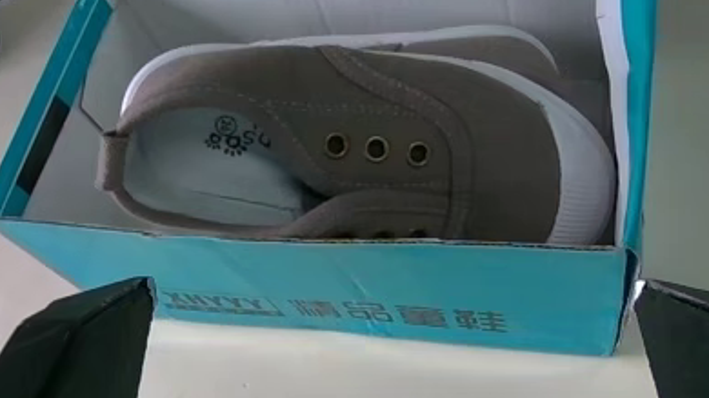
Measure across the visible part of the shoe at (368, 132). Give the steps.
True size ≈ 15.7 cm
Edges: (117, 128), (601, 137)
Size in pixels = √((601 − 117)² + (137 − 128)²) = 484 px
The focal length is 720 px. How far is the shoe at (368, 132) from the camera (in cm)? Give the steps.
Distance from the camera = focal length × true size ÷ size in pixels = 720 × 15.7 ÷ 484 = 23.4 cm
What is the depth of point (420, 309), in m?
0.241
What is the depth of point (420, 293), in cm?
22.7
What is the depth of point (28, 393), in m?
0.068
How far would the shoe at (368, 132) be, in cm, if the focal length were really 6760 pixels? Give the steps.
Distance from the camera = focal length × true size ÷ size in pixels = 6760 × 15.7 ÷ 484 = 219.3 cm
